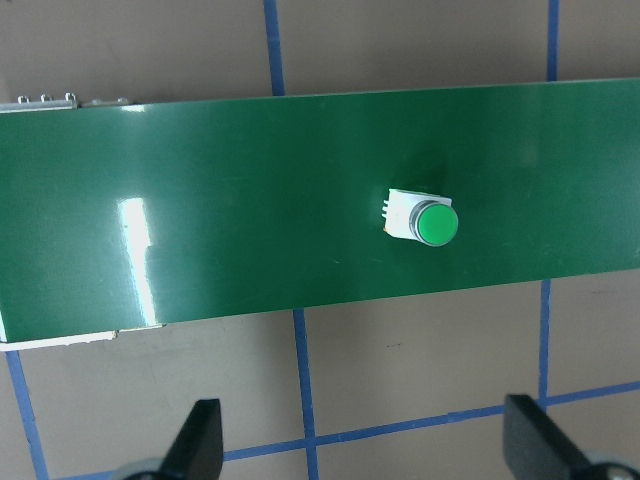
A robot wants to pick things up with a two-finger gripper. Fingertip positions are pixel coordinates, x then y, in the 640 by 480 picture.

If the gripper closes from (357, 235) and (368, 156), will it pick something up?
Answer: No

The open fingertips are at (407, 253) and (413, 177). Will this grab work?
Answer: Yes

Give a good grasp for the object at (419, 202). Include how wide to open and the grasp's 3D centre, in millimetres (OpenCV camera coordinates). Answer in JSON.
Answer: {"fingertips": [[407, 160], [423, 269]], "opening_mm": 80, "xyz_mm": [64, -15, 328]}

